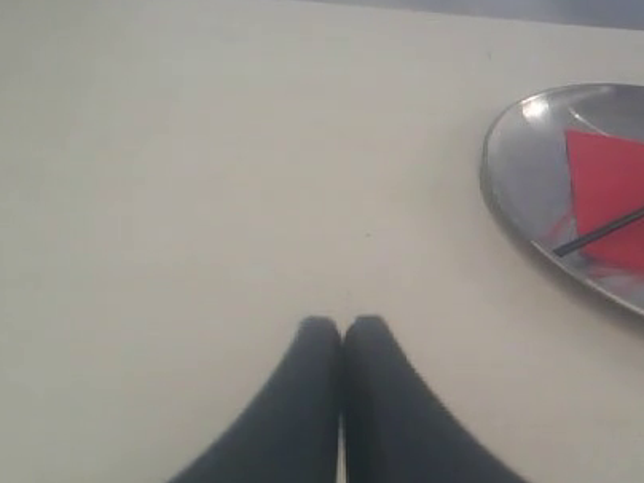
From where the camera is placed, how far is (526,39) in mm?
651

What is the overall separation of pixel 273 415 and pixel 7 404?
26.1cm

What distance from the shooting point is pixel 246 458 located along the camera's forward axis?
0.256 feet

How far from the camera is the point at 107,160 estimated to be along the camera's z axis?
44.8 cm

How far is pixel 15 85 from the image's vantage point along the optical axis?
50.2cm

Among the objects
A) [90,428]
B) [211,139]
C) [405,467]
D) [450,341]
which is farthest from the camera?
[211,139]

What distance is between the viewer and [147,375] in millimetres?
334

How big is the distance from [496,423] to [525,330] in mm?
60

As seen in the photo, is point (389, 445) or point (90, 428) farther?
point (90, 428)

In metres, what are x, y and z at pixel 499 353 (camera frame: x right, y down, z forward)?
(0.082, 0.051, 0.364)

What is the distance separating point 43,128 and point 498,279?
0.906 feet

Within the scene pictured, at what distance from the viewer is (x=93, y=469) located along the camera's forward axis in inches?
11.77

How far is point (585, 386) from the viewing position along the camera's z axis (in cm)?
35.4

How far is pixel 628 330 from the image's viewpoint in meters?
0.39

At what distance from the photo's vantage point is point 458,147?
1.647 feet

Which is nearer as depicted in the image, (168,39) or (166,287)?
(166,287)

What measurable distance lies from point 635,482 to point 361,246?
168mm

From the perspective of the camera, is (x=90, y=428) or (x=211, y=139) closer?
(x=90, y=428)

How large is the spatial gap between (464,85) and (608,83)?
4.74 inches

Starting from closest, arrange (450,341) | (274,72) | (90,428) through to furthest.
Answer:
(90,428)
(450,341)
(274,72)

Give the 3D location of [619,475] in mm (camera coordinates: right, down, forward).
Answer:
(119, 93, 321)

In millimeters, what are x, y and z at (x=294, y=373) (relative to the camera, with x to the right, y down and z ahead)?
(-3, 16, 98)

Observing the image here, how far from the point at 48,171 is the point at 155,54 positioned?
0.512ft
